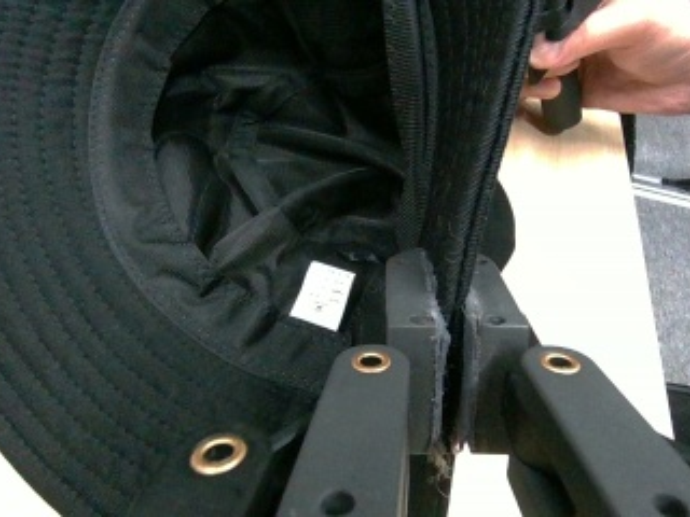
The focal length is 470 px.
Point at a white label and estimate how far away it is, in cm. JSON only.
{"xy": [320, 306], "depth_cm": 21.0}
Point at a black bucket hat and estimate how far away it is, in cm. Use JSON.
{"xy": [195, 145], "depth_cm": 24.1}
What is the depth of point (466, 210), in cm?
8.8
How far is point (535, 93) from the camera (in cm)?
28.2
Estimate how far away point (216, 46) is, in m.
0.238
